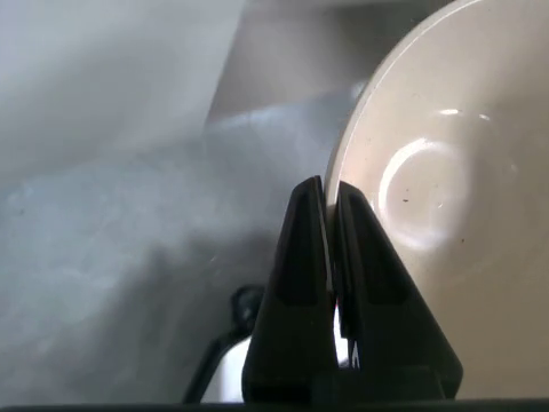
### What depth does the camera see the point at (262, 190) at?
69.8 cm

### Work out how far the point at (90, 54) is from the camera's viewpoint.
27.8 cm

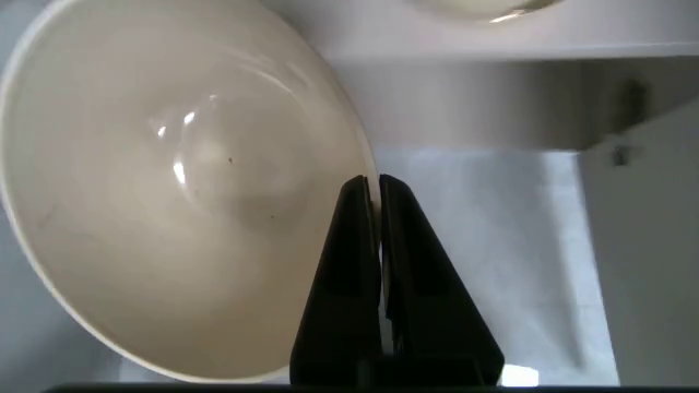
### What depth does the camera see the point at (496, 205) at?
60.9 cm

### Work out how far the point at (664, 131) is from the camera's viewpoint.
33.2 cm

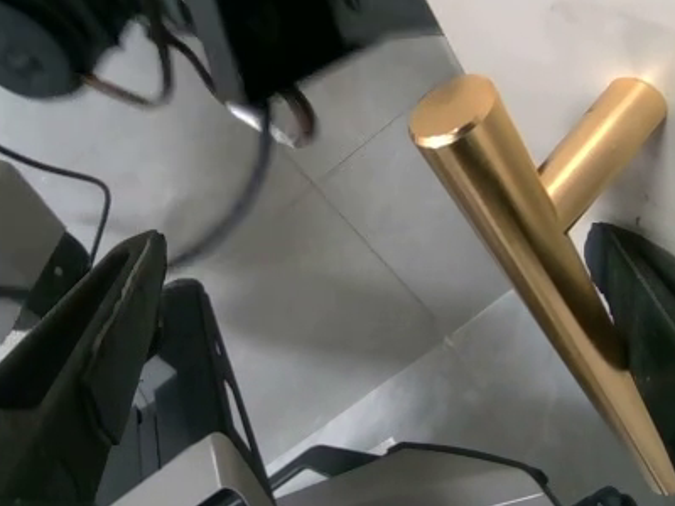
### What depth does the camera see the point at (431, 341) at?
88.0 cm

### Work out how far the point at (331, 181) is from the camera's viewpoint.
65.9 cm

